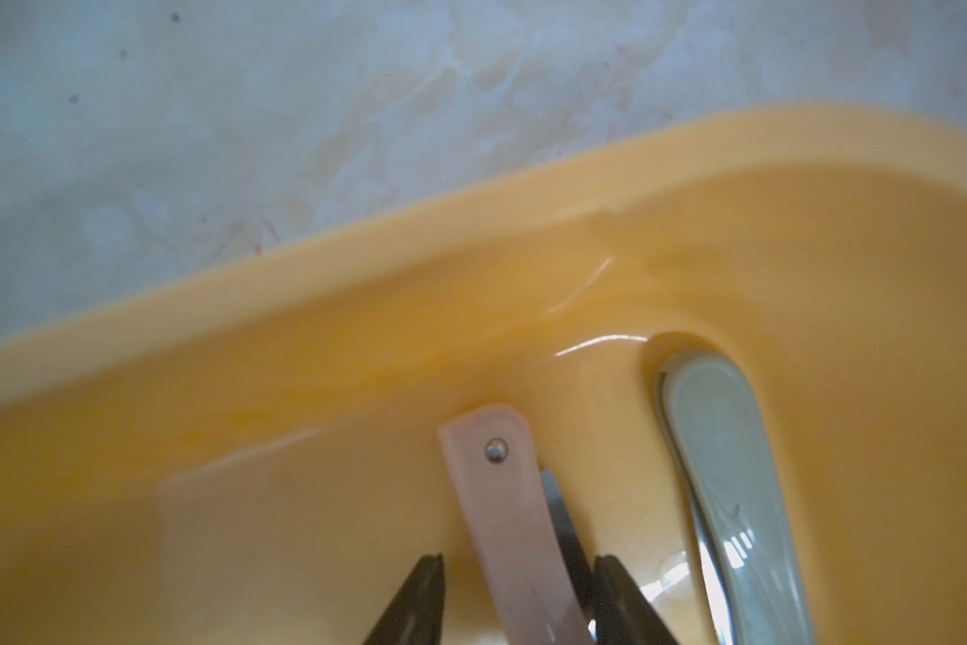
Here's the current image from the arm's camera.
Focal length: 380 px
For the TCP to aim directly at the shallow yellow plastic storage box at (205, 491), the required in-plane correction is 72 millimetres left and 17 millimetres up.
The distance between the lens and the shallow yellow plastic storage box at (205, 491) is 91 millimetres.
